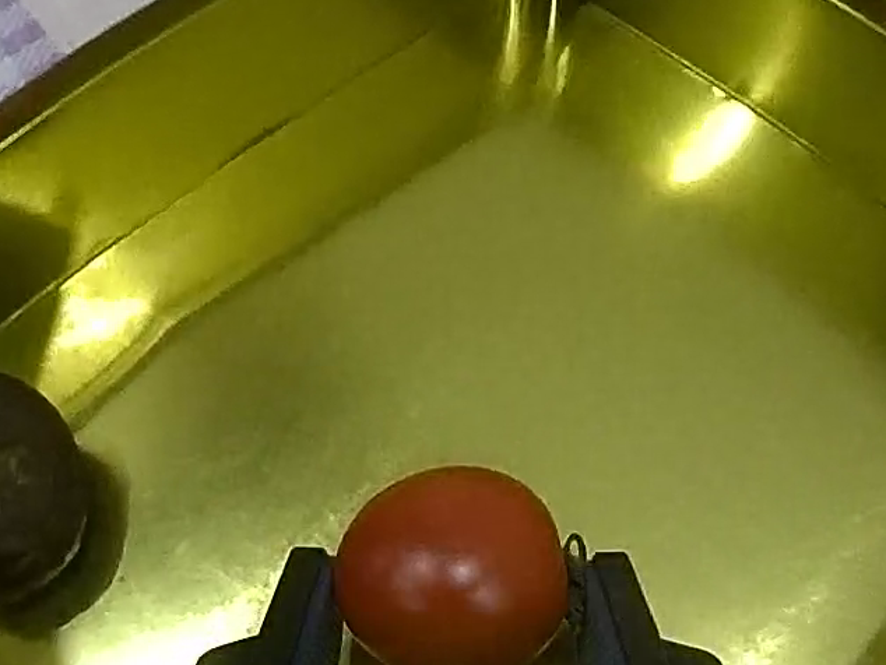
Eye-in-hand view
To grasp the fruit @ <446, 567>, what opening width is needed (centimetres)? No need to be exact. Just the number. 3
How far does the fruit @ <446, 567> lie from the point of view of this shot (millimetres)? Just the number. 107
